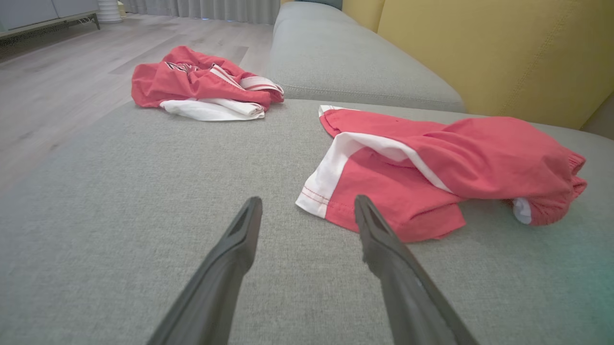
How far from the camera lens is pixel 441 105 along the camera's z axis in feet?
2.01

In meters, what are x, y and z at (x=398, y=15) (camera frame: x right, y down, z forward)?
(0.455, -0.834, 1.136)

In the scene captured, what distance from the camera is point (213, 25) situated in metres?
2.75

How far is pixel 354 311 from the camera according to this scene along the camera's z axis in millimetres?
156

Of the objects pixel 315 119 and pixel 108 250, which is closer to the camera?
pixel 108 250

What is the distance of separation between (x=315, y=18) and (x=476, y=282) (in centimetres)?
150.8

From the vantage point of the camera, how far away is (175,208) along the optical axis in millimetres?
200

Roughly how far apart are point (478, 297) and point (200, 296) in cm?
19.7

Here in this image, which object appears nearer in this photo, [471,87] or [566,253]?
[566,253]

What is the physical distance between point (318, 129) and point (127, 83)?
150.8cm

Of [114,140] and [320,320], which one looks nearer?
[320,320]

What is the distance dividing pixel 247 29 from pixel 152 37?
107.3 centimetres

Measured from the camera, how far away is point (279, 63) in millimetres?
673

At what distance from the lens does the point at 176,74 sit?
32.5cm

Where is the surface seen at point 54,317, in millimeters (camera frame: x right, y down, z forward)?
(-159, 85, 136)

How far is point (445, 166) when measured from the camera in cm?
19.5

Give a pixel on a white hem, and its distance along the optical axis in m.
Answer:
(326, 185), 0.210 m

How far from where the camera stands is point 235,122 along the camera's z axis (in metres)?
0.32
